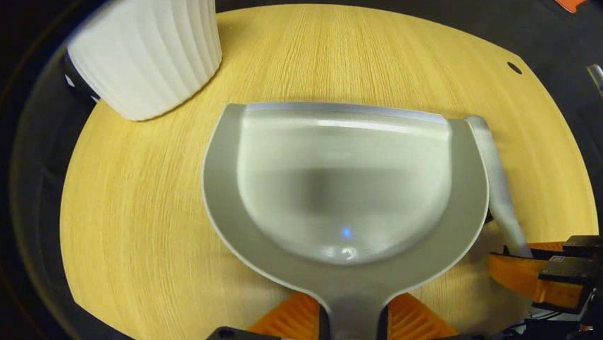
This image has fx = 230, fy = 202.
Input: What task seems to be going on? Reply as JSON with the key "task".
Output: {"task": "sweeping up with a dustpan"}
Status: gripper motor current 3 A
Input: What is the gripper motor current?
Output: The gripper motor current is 3 A.
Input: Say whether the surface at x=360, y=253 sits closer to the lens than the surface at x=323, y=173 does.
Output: Yes.
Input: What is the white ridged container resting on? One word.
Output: Table
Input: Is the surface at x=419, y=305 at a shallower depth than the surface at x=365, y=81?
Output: Yes.
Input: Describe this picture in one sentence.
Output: Orange-tipped grippers hold a pale grey dustpan and a light-coloured handled tool over a light wood-grain tabletop, with a white ridged container at the upper left.
